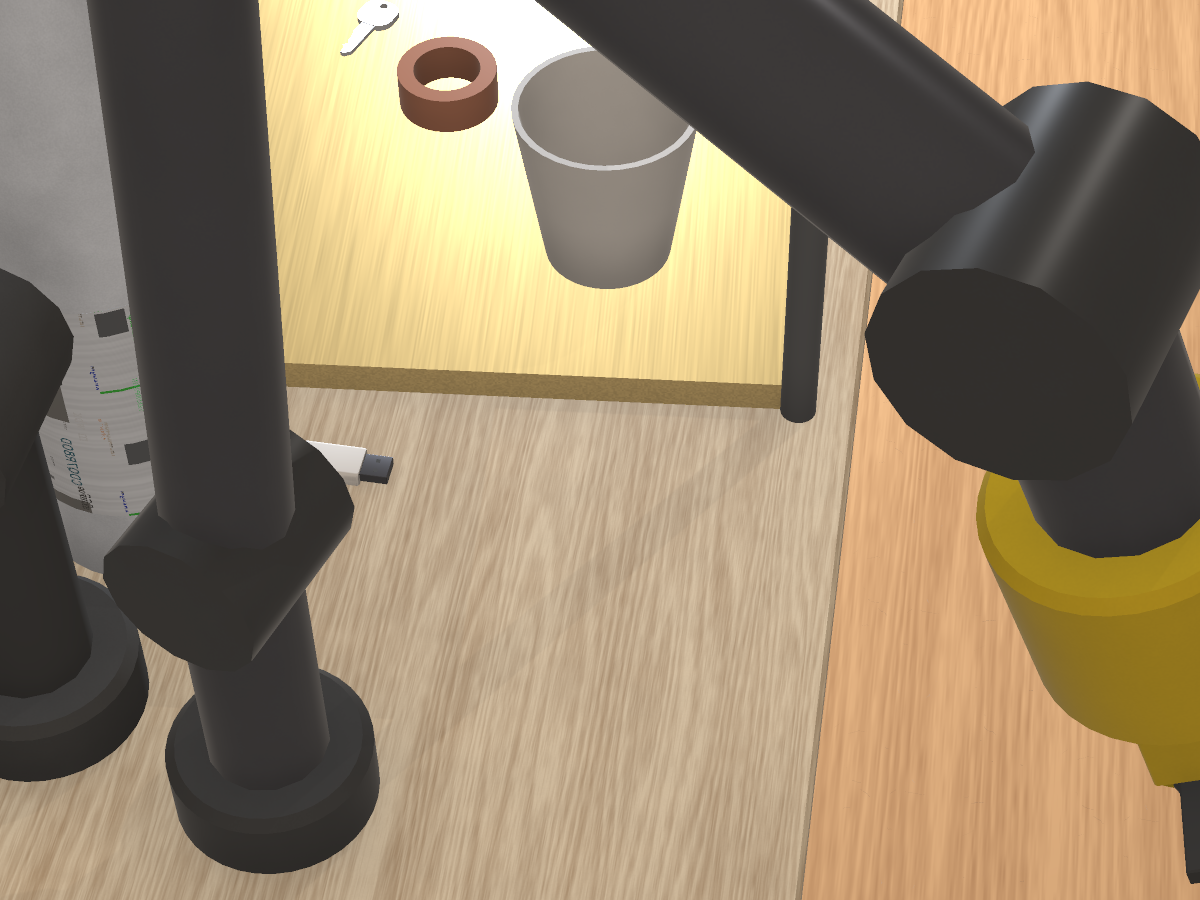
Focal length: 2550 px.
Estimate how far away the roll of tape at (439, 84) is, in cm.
121.1
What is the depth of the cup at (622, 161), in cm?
111.7
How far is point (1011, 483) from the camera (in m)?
0.617
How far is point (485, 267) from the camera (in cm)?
115.0
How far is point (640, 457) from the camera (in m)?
1.093
